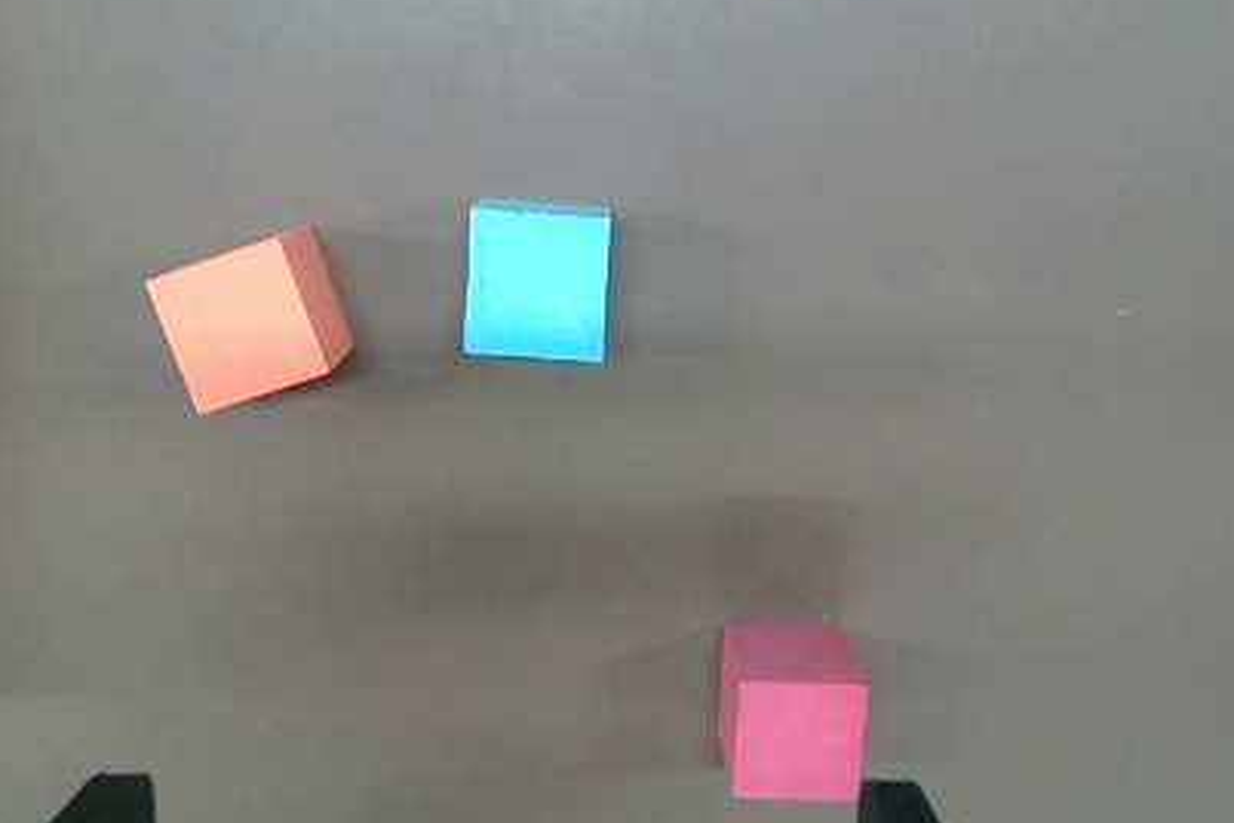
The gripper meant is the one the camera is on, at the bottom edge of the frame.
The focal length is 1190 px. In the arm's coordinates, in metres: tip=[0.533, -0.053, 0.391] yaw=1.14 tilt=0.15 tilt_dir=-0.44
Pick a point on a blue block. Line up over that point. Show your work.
Blue block: at (538, 259)
Spot straight below the gripper: (562, 316)
Offset right in the image ≈ -0.010 m
Offset up in the image ≈ 0.023 m
Image right, in the arm's axes = (cos(yaw), sin(yaw)) = (cos(1.14), sin(1.14)) = (0.418, 0.909)
Image up, in the arm's axes = (-sin(yaw), cos(yaw)) = (-0.909, 0.418)
Move = offset right * image right + offset up * image up = -0.010 * (0.418, 0.909) + 0.023 * (-0.909, 0.418) = (-0.025, 0.001) m
New position = tip + move = (0.533, -0.053) + (-0.025, 0.001) = (0.508, -0.052) m
Length of the move = sqrt((-0.025)^2 + 0.001^2) = 0.025 m
Lined up before moving (within 0.02 m)? 0.025 >= 0.02, so no
